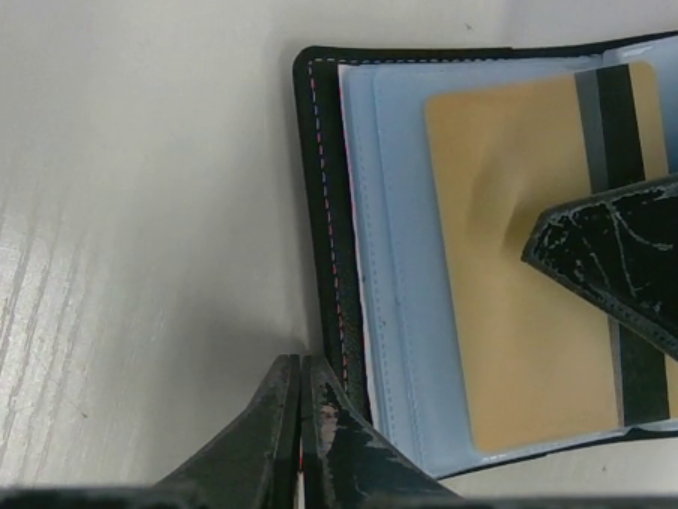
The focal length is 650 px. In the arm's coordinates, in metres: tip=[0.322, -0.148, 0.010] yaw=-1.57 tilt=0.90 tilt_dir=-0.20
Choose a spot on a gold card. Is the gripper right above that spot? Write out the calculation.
Gold card: pixel (540, 143)
Going straight down, the gripper lands at: (297, 367)
Error right in the image ~ 0.053 m
Error up in the image ~ 0.052 m
Image right, in the arm's axes = (cos(yaw), sin(yaw)) = (cos(-1.57), sin(-1.57)) = (0.001, -1.000)
Image up, in the arm's axes = (-sin(yaw), cos(yaw)) = (1.000, 0.001)
Move = error right * image right + error up * image up = 0.053 * (0.001, -1.000) + 0.052 * (1.000, 0.001) = (0.052, -0.053) m
Goal = tip + move = (0.322, -0.148) + (0.052, -0.053) = (0.374, -0.201) m
Distance to move = sqrt(0.052**2 + (-0.053)**2) = 0.074 m
Lined up (within 0.02 m)? 0.074 >= 0.02, so no
